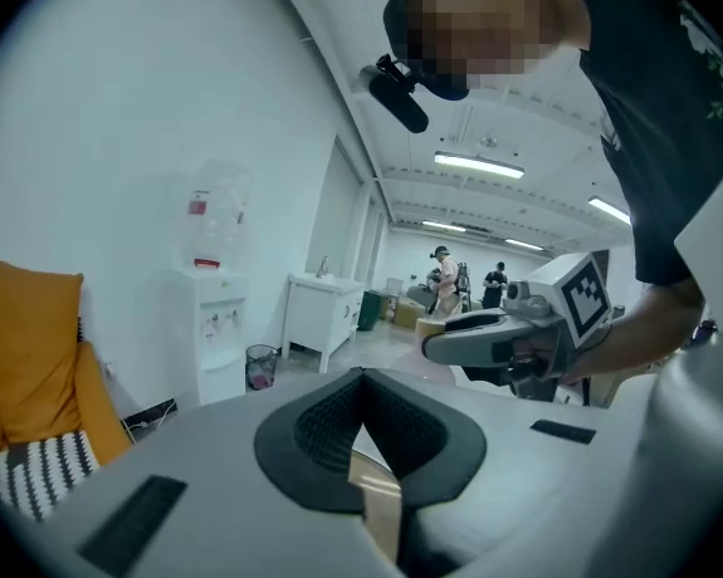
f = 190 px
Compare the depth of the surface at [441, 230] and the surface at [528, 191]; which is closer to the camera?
the surface at [528, 191]
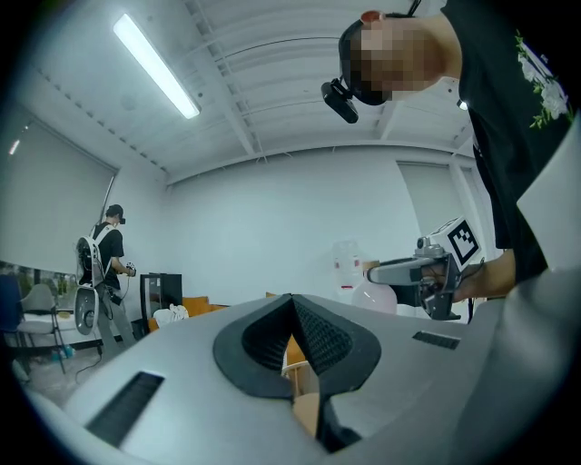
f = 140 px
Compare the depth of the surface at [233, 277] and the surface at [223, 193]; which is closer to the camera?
the surface at [233, 277]
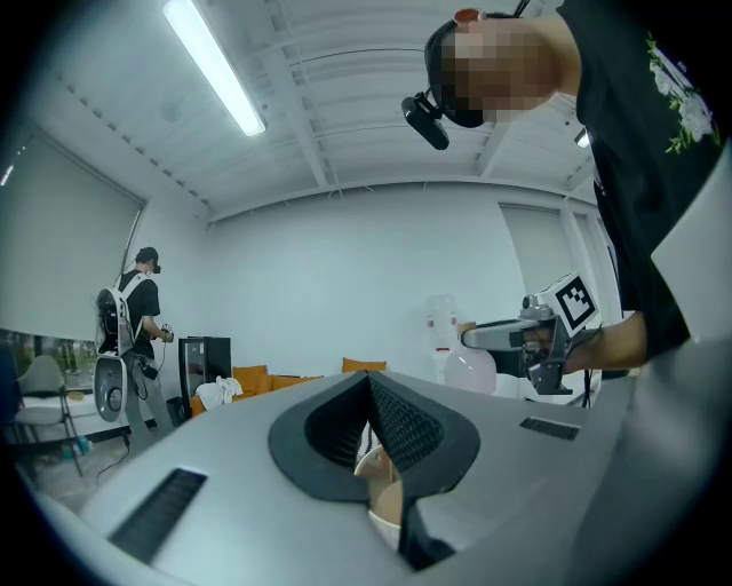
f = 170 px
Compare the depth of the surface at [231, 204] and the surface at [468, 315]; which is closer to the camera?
the surface at [468, 315]
